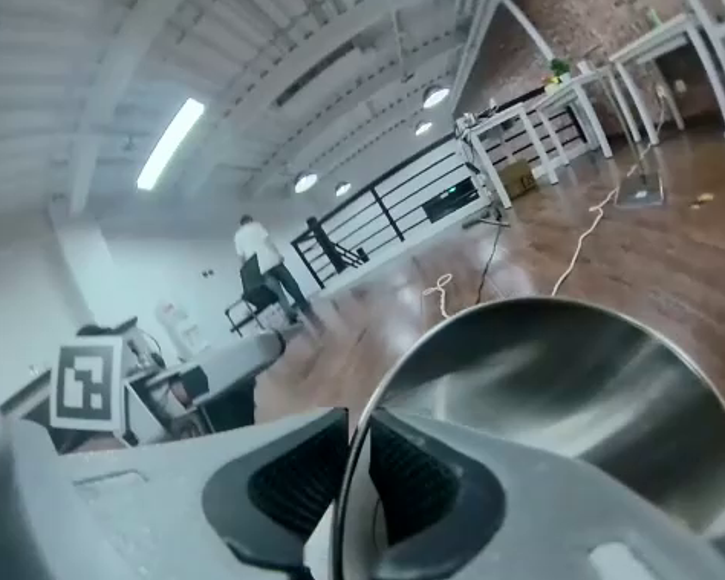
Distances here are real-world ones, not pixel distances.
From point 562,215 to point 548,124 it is 184 centimeters.
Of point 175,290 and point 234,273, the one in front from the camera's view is point 175,290.
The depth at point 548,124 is 179 centimeters.
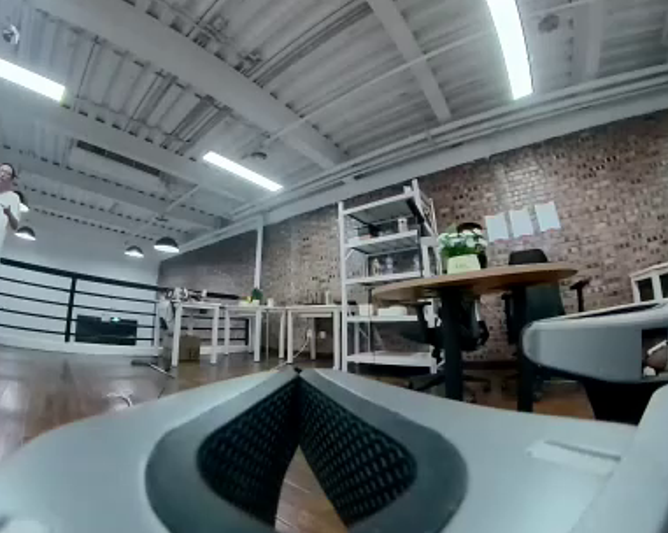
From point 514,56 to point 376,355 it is 307 centimeters.
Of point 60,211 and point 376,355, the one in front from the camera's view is point 376,355.
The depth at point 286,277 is 445 centimeters.
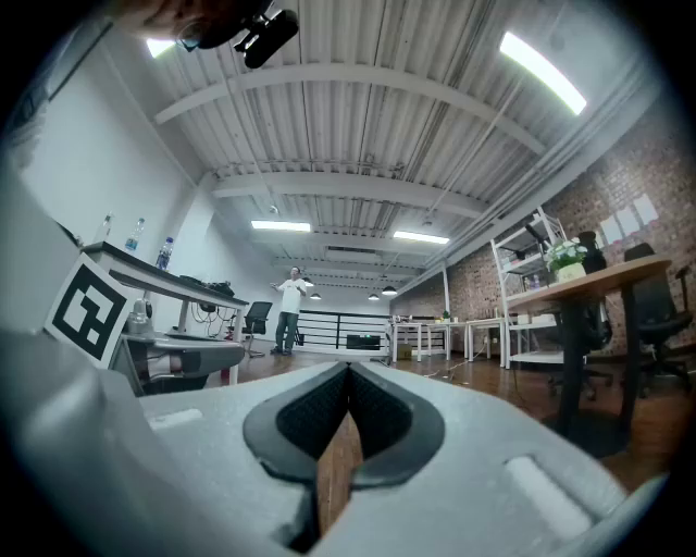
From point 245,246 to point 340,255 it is 266 centimeters.
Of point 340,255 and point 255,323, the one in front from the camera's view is point 255,323.
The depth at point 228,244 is 332 centimeters.
